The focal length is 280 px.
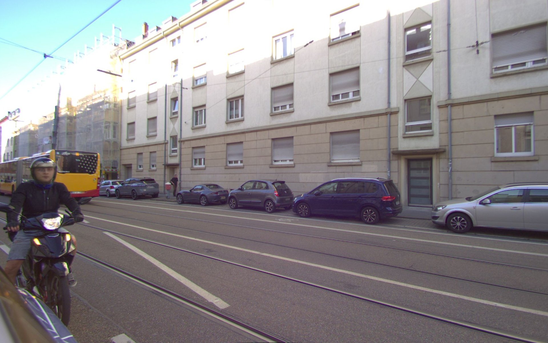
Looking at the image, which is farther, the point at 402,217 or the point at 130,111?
the point at 130,111

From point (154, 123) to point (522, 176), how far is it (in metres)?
27.0

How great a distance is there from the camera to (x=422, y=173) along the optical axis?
1330cm

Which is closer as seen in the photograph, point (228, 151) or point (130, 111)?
point (228, 151)

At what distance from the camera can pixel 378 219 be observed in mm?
10169

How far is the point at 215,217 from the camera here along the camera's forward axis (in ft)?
36.2

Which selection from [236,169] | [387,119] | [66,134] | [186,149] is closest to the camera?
[387,119]

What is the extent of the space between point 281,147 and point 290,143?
0.67 m

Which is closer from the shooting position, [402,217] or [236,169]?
[402,217]

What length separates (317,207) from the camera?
1154 cm

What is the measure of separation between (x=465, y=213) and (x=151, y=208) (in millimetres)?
13527

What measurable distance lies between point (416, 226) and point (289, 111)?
10000 millimetres

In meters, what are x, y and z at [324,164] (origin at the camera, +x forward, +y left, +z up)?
(15.85, -3.05, 0.30)

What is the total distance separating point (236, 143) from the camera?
20.4 meters

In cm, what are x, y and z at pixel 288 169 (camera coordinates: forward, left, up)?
(1732, -114, 9)

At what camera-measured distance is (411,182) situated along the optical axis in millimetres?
13542

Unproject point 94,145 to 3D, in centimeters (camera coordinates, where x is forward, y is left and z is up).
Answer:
(3102, 1915, 263)

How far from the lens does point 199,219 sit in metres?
10.5

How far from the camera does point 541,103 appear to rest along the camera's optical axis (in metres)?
10.4

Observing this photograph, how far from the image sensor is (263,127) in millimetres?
18486

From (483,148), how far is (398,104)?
3.96 m

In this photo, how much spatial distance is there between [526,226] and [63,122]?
46071 mm

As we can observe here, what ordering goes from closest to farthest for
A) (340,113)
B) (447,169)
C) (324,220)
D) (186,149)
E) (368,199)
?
(368,199), (324,220), (447,169), (340,113), (186,149)
